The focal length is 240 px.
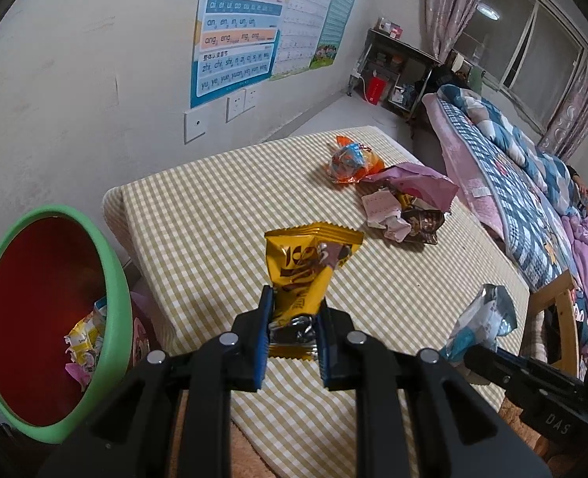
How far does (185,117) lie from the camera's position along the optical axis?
1.593 feet

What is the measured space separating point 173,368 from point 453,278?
33.8cm

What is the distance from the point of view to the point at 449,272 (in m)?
0.287

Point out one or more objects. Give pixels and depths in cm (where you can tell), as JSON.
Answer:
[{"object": "checked table", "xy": [202, 229], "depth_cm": 23.5}, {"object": "orange wrapper", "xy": [352, 165], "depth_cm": 29.3}, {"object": "yellow snack wrapper", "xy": [306, 264], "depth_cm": 11.0}, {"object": "patterned quilt", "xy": [522, 174]}]

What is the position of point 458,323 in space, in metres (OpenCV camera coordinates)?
(0.115, 0.060, 0.132)

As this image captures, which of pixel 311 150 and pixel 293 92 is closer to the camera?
pixel 311 150

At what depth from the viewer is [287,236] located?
0.388 ft

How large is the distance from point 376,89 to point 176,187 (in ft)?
7.539

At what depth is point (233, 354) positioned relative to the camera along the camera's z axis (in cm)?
7.4

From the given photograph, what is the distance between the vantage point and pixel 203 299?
193mm

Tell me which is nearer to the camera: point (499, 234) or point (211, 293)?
point (211, 293)

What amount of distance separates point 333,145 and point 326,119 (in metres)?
1.259

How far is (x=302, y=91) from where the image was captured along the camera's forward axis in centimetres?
105.6

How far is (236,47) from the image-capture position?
469mm

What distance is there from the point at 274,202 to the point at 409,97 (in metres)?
2.311

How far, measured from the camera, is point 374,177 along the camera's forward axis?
1.027ft

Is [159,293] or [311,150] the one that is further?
[311,150]

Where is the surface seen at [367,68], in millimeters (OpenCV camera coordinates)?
(723, -1653, 1838)
